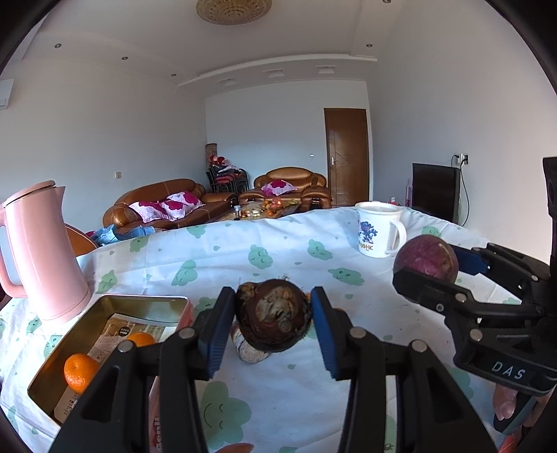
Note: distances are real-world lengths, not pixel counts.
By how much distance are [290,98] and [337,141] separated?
4.358ft

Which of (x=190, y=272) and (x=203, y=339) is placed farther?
(x=190, y=272)

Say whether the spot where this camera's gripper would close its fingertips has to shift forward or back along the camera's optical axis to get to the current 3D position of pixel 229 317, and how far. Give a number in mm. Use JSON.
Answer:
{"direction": "back", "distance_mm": 32}

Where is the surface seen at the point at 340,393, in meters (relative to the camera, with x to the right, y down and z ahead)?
(0.059, 0.135, 0.142)

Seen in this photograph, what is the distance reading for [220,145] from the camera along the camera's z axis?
428.4 cm

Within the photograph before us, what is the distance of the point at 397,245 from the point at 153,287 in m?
0.443

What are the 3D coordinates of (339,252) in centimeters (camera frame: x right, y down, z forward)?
(13.7, 3.0, 42.1)

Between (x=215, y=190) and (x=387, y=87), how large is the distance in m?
3.638

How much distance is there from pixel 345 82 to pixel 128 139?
4140 mm

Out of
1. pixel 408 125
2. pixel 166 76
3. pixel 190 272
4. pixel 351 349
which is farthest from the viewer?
pixel 166 76

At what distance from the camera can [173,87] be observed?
115.06 inches

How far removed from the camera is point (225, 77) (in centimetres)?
311.8

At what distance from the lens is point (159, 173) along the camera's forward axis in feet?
9.839

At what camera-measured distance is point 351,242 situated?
1.475ft

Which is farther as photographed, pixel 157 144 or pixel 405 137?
pixel 157 144

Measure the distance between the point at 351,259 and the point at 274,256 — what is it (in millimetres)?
150

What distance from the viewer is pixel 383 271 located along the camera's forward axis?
1.087 feet

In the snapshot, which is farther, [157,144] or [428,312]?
[157,144]

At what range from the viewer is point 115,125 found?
6.491 feet

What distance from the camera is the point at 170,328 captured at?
22.9 cm

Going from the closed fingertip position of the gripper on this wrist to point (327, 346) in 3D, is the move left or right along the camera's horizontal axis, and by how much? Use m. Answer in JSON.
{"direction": "right", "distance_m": 0.023}

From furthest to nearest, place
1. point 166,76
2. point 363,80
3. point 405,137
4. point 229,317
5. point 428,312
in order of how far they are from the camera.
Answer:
point 363,80, point 166,76, point 405,137, point 428,312, point 229,317

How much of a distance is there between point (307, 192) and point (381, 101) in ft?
6.944

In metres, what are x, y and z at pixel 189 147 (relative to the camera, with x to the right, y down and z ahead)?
(-1.636, -1.802, 3.715)

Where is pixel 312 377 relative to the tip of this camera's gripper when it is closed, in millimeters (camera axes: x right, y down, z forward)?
(37, 93, 34)

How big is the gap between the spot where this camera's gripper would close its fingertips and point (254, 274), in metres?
0.224

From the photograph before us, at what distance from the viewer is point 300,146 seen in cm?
399.1
